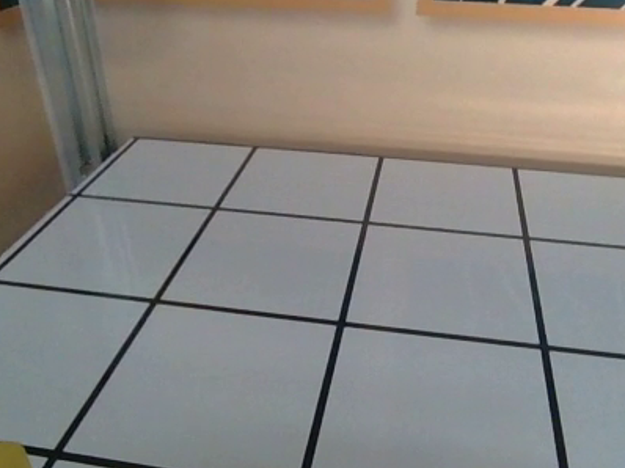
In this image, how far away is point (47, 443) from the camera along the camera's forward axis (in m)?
0.252

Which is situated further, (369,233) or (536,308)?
(369,233)

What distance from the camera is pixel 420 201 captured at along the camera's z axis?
420mm

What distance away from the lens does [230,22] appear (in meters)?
0.474

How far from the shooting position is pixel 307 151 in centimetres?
48.8

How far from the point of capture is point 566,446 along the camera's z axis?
24.6 cm

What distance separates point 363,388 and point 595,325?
128mm

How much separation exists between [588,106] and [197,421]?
360mm

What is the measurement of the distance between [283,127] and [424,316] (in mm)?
245

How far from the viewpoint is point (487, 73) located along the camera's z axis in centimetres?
45.5

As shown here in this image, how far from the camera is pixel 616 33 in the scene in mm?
424

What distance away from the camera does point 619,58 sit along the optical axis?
16.98 inches

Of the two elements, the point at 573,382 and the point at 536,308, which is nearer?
the point at 573,382

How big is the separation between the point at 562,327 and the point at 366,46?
25.7cm

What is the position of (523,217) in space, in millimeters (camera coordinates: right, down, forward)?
(138, -11, 400)

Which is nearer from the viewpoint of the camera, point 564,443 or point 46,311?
point 564,443

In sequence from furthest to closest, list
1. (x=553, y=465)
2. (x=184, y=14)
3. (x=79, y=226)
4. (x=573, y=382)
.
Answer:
(x=184, y=14) → (x=79, y=226) → (x=573, y=382) → (x=553, y=465)

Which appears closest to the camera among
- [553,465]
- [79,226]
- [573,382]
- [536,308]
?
[553,465]

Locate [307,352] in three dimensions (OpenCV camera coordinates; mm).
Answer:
(-2, 56, 295)

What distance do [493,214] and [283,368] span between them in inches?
7.58

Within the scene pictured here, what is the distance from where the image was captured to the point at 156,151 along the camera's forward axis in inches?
19.40

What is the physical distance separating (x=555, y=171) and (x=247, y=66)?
248mm

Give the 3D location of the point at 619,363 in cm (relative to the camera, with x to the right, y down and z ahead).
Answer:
(14.5, 6.1, 28.6)
